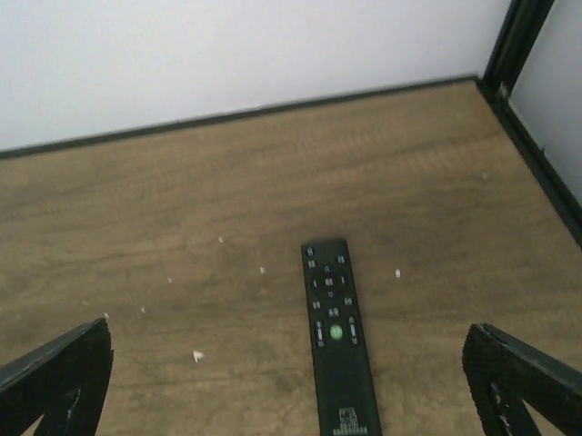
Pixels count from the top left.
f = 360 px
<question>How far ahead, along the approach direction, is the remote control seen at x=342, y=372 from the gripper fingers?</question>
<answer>around 10.4 centimeters</answer>
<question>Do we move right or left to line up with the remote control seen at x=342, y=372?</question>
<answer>right</answer>
